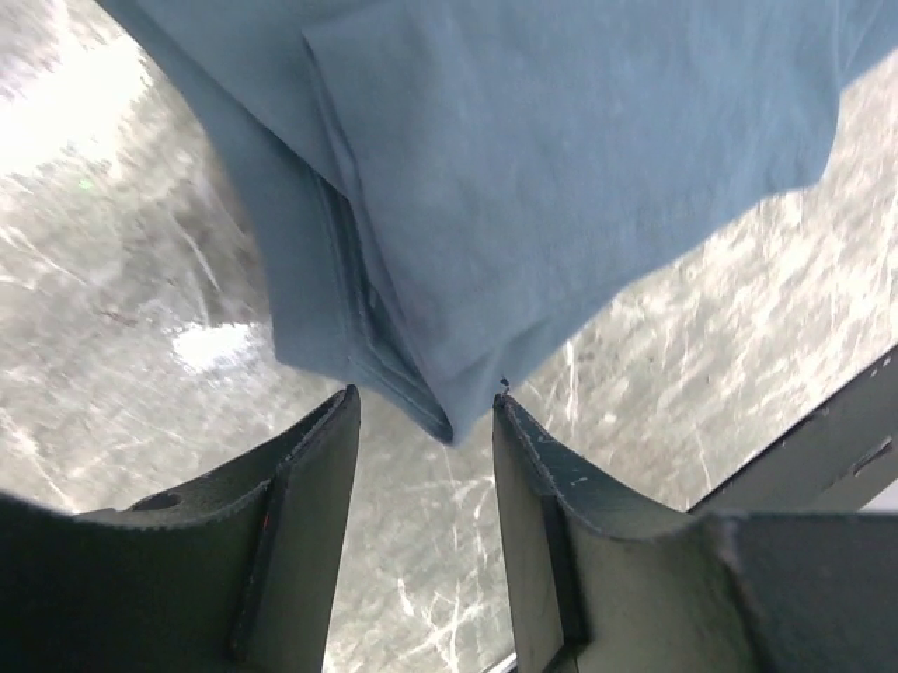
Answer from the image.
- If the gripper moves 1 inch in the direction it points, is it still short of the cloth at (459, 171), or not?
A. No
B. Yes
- B. Yes
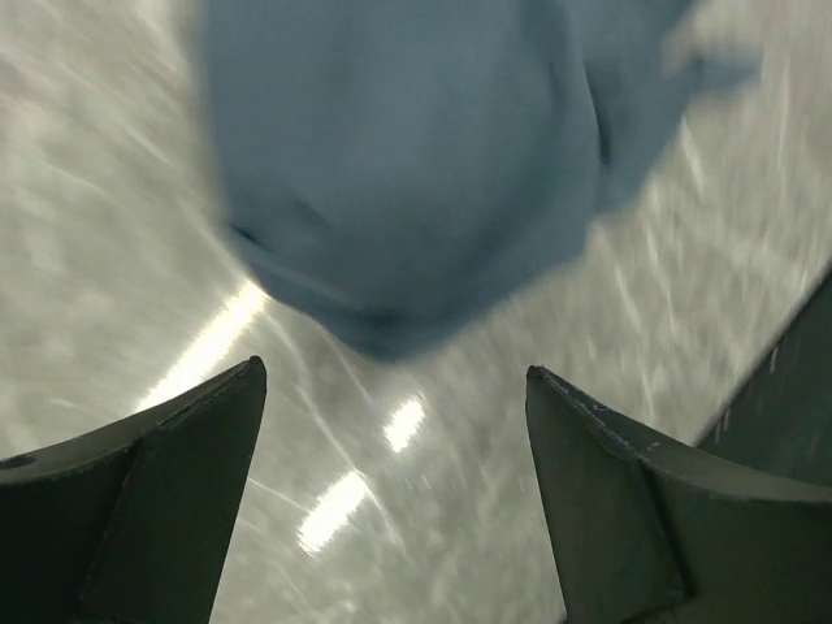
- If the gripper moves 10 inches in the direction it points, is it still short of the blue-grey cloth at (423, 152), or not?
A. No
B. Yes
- A. No
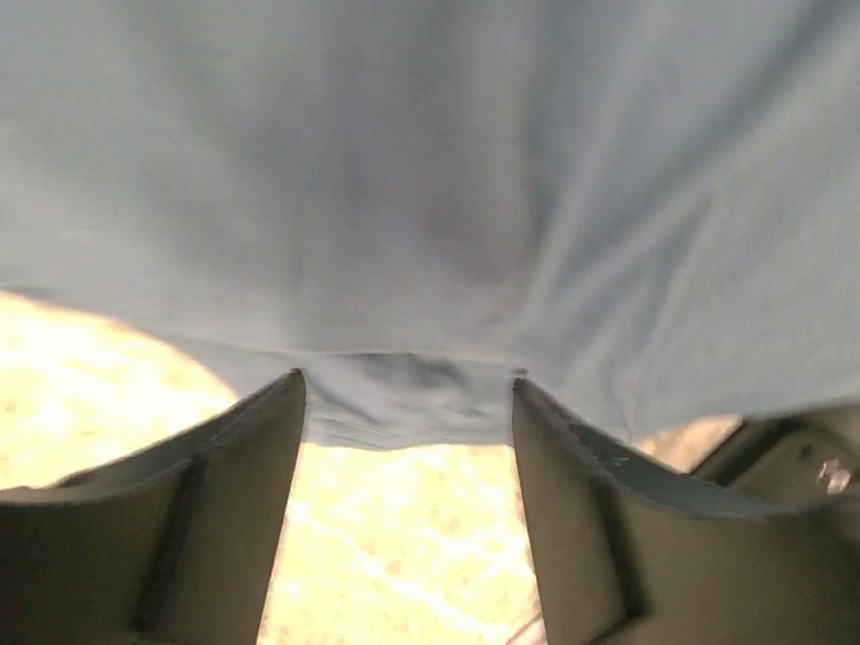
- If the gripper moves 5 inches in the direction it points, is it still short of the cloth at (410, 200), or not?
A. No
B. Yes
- A. No
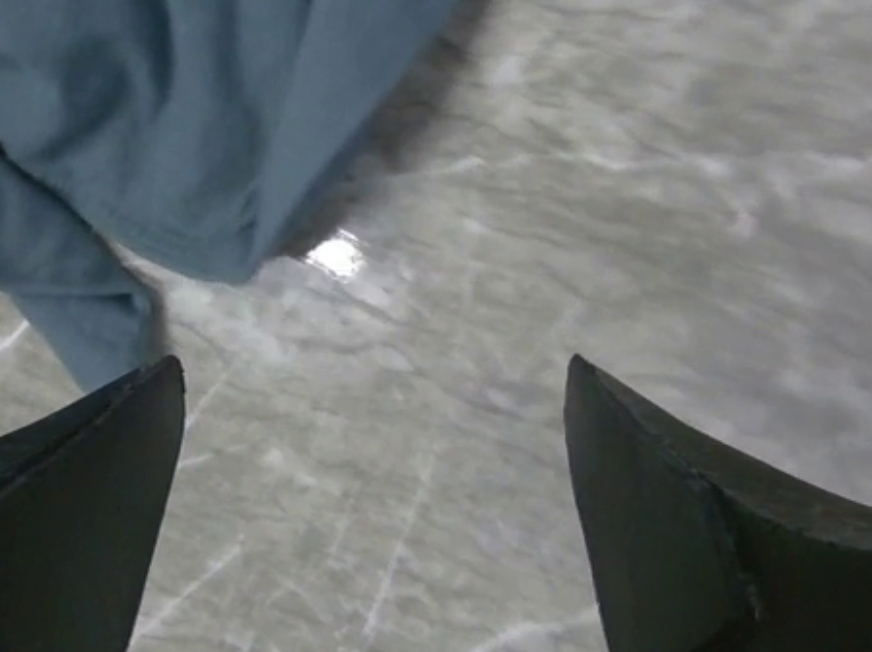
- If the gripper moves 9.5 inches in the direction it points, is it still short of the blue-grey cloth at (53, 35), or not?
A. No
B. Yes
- A. No
